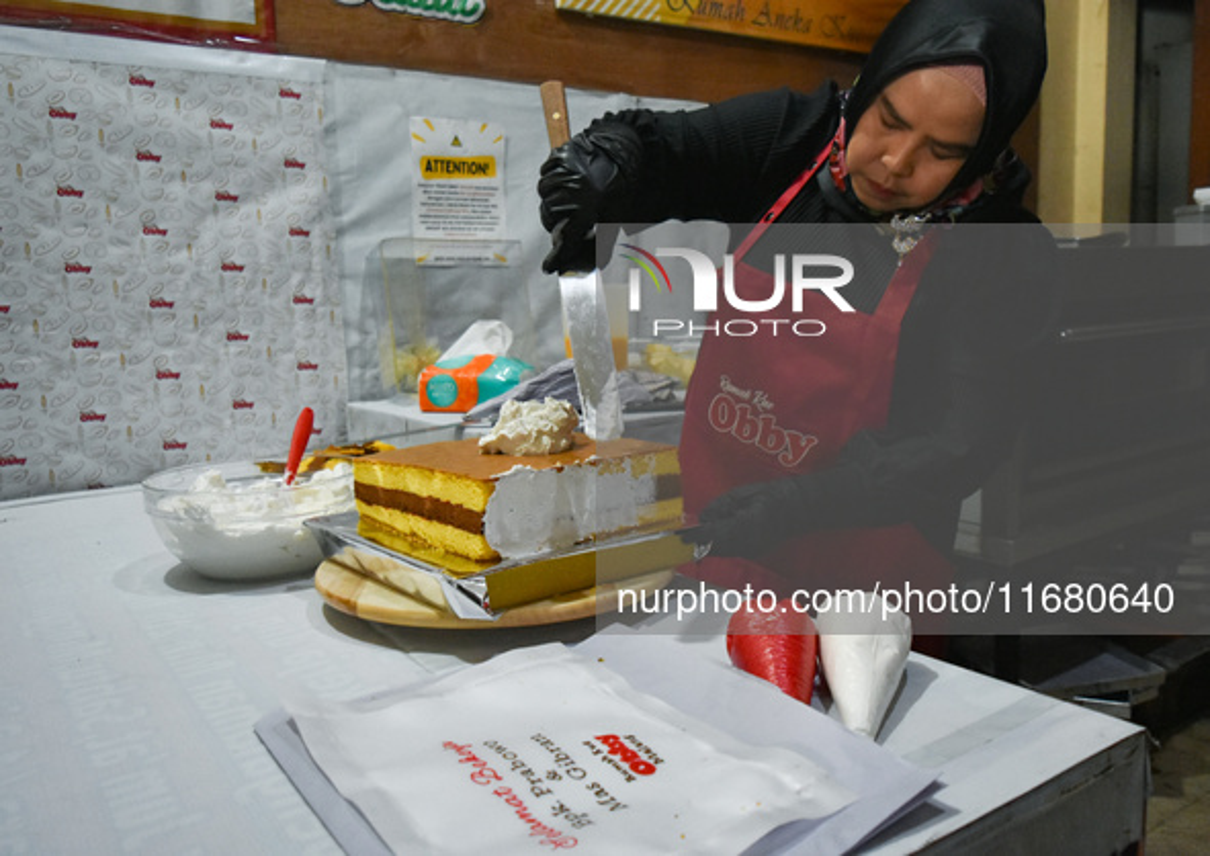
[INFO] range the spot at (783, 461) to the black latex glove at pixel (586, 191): 1.2 feet.
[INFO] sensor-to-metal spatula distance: 4.0 feet.
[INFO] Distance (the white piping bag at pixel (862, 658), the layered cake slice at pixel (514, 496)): 1.1 feet.
